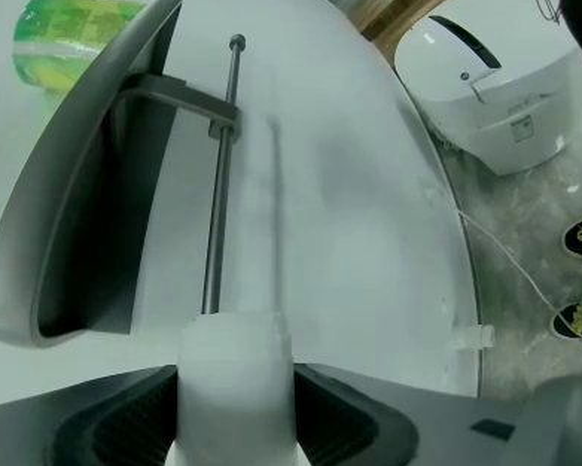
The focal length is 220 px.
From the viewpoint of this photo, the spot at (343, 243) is 11.8 inches away.
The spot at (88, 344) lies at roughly 4.0 inches from the camera.
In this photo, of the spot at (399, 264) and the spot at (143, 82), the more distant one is the spot at (399, 264).
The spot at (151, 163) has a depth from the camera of 6.7 inches.
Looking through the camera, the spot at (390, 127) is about 24.9 inches away.
